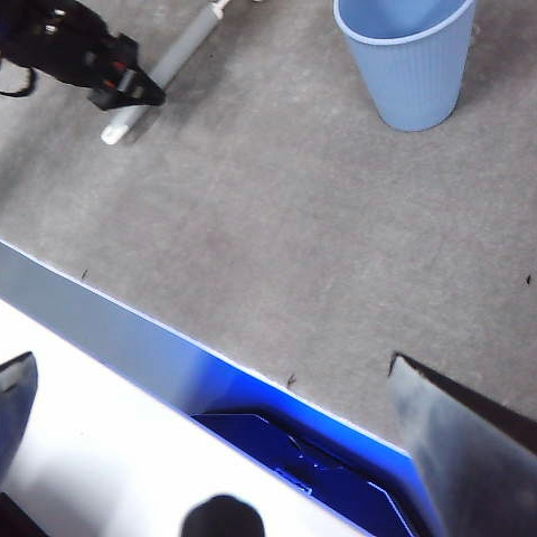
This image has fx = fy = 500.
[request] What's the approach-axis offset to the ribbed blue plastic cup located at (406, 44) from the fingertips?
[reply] 0.193 meters
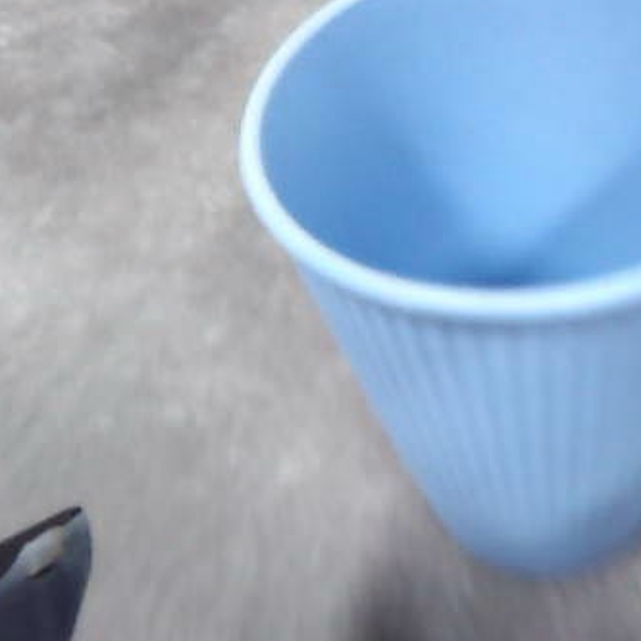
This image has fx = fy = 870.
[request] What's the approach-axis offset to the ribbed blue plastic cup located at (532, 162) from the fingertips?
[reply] 0.065 meters
